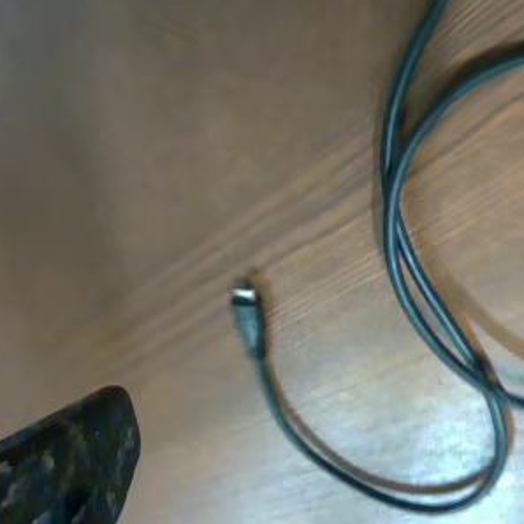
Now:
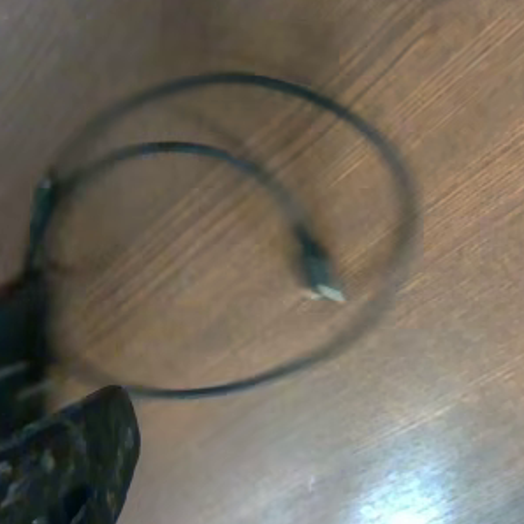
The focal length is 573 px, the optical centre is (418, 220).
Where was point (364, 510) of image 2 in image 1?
out of view
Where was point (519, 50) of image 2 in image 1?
out of view
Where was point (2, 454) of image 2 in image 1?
on the gripper
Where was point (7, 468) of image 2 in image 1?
on the gripper
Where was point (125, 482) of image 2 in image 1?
on the gripper
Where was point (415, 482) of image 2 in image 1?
out of view
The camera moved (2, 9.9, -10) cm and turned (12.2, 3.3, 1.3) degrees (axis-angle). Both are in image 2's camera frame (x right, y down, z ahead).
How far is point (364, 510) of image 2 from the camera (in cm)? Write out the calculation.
Match in image 1: out of view, so can't triangulate
Depth by eye ~ 39.7 cm
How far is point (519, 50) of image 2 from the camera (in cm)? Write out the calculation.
Match in image 1: out of view, so can't triangulate
Depth by eye ~ 29.0 cm
